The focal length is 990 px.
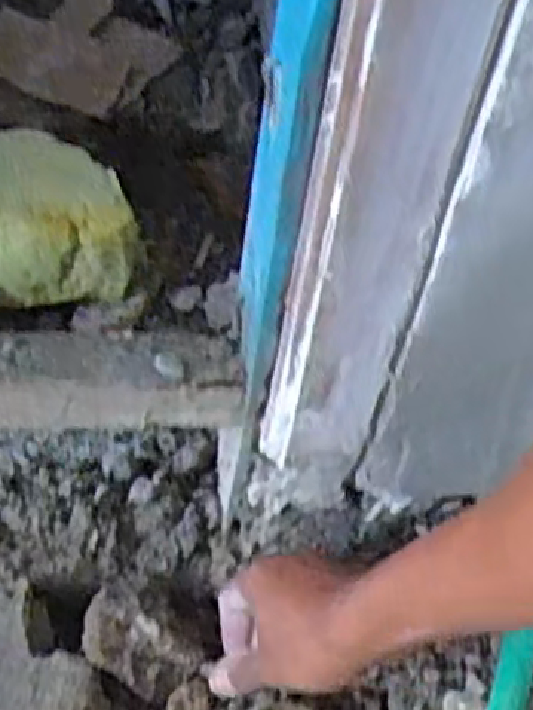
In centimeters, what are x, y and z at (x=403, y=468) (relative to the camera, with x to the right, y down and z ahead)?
(7.2, 6.0, 51.8)

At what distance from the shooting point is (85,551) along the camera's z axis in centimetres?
56.6

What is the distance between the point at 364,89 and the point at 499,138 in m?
0.056

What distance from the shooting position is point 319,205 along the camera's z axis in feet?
1.315

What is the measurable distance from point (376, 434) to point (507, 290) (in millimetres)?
104

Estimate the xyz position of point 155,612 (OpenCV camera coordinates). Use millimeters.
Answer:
(-62, 144, 538)

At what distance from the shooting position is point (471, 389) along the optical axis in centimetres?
47.4

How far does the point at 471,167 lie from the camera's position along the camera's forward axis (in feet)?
1.257

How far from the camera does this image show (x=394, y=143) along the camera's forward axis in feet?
1.224

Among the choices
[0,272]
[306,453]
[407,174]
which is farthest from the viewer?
[0,272]

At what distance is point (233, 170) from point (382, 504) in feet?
1.368

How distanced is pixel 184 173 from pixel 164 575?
41.9 centimetres

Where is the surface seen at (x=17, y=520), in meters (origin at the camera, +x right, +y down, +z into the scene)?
(-0.147, 0.098, 0.572)

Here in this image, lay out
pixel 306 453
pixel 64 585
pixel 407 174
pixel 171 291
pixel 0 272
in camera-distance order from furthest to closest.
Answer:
pixel 171 291, pixel 0 272, pixel 64 585, pixel 306 453, pixel 407 174

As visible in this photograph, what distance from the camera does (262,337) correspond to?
0.460 metres

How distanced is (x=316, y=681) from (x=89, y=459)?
0.200m

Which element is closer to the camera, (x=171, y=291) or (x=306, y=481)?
(x=306, y=481)

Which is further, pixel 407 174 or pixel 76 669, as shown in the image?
pixel 76 669

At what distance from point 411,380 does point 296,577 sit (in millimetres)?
112

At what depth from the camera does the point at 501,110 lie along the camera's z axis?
1.197ft

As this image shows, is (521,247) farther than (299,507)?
No

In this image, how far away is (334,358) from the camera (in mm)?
453

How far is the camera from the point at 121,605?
529 mm
